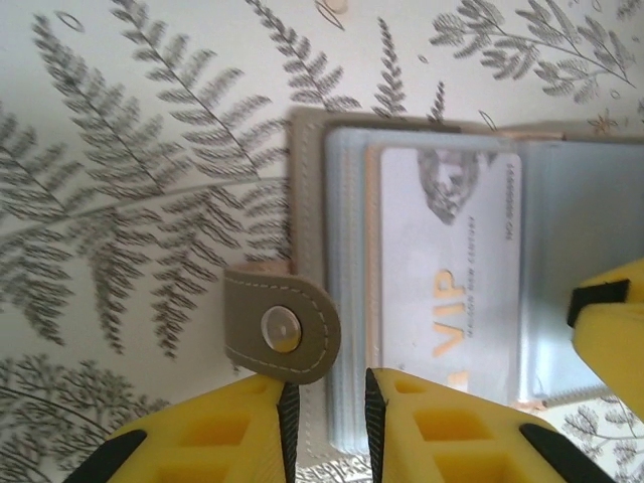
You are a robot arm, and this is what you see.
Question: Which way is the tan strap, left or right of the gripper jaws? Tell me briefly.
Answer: Hmm, left.

